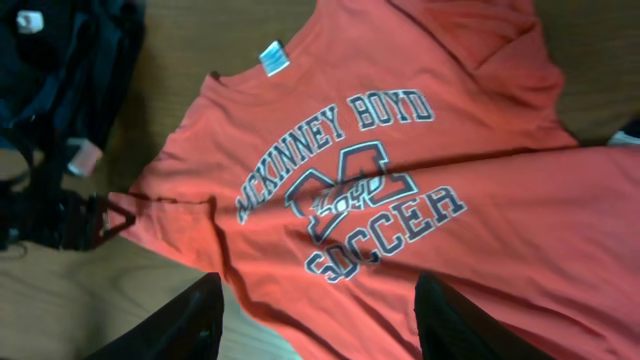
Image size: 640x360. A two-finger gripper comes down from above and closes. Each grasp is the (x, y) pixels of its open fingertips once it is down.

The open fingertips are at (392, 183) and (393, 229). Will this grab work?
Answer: No

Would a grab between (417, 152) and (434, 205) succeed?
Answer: No

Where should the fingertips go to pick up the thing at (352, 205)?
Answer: [[341, 173], [359, 218]]

